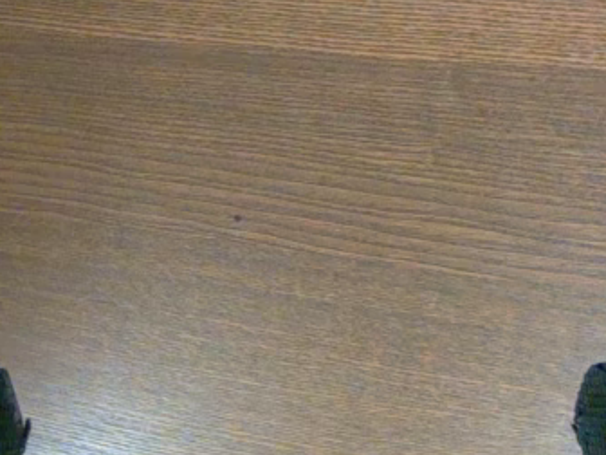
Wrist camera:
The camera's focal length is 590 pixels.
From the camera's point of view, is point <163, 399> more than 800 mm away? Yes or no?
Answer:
no
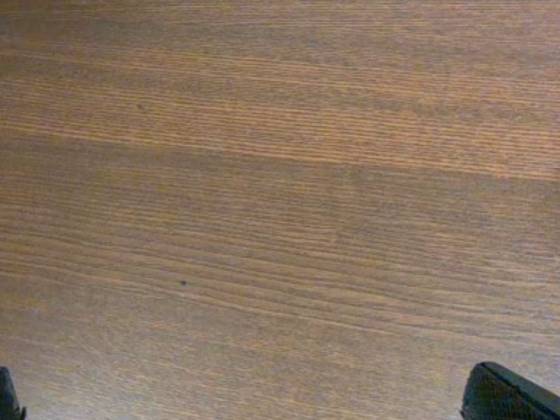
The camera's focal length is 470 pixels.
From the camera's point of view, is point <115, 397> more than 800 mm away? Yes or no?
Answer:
no
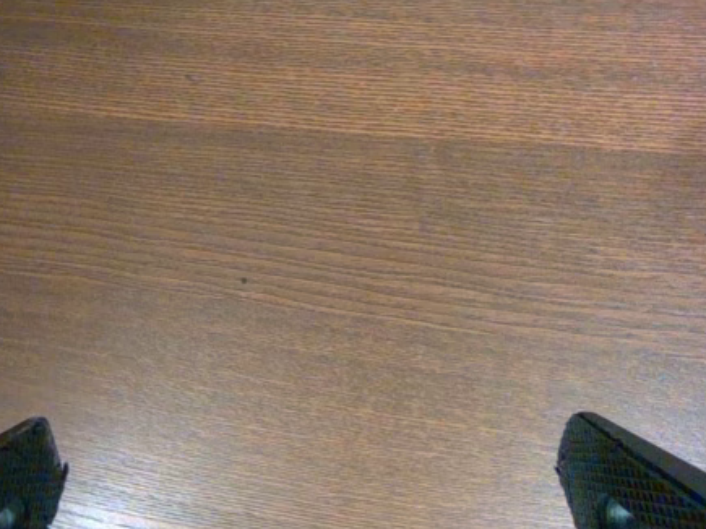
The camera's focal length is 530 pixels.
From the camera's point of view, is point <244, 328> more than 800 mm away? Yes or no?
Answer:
no
